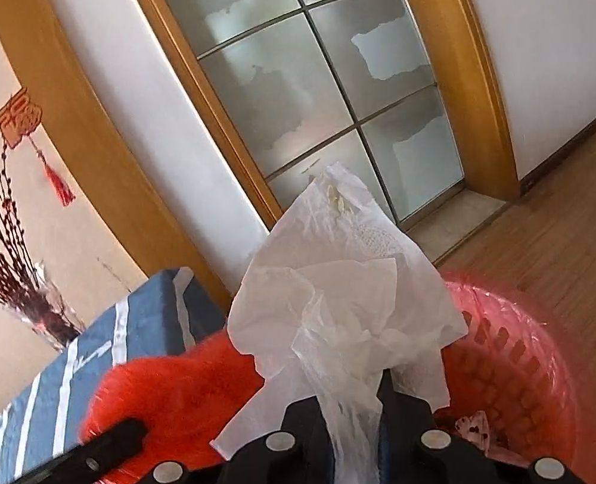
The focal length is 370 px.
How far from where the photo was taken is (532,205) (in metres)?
1.36

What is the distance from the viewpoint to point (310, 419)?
84mm

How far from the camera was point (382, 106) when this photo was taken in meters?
1.39

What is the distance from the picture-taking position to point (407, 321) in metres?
0.11

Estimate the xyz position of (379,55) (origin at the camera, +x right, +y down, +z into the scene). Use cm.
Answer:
(29.6, -75.1, 131.0)

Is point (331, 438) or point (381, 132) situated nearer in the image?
point (331, 438)

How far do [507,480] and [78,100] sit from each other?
996 millimetres

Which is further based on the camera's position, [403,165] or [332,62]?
[403,165]

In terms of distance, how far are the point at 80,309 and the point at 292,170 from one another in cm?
86.9

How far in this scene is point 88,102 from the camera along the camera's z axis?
2.483ft

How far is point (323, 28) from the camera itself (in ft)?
3.93

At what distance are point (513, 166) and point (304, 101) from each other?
90.3 centimetres

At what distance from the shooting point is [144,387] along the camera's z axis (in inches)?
6.48

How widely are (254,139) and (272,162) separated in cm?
10.8

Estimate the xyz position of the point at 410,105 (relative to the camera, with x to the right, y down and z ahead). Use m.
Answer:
(0.454, -0.585, 1.426)

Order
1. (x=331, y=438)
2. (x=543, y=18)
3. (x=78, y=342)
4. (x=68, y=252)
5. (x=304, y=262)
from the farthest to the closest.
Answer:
(x=543, y=18) → (x=68, y=252) → (x=78, y=342) → (x=304, y=262) → (x=331, y=438)

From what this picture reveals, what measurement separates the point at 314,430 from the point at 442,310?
0.191 ft

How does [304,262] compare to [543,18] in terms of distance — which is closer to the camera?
[304,262]

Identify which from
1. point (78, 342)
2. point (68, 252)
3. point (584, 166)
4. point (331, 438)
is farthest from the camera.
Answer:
point (584, 166)

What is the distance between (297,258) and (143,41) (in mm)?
915

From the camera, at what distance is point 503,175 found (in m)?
1.39

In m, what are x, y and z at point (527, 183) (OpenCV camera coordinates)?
(1.034, -0.294, 1.437)

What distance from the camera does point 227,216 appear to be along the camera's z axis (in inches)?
39.97
